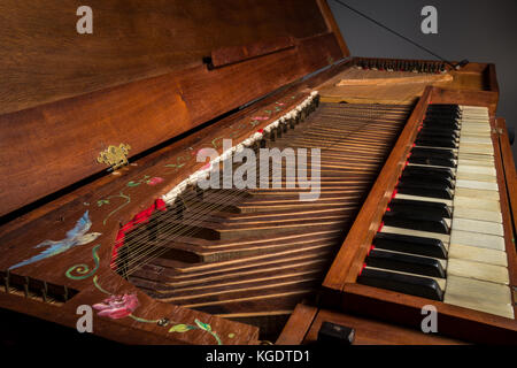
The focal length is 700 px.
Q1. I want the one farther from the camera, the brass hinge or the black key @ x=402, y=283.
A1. the brass hinge

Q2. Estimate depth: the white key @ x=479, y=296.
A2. roughly 50 centimetres

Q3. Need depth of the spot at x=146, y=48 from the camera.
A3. roughly 74 centimetres

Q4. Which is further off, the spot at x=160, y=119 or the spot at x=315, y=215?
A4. the spot at x=160, y=119

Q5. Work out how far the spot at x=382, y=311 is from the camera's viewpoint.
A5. roughly 47 centimetres

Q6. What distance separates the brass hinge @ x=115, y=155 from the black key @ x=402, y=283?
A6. roughly 30 centimetres

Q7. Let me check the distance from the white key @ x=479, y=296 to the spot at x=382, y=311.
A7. roughly 8 centimetres

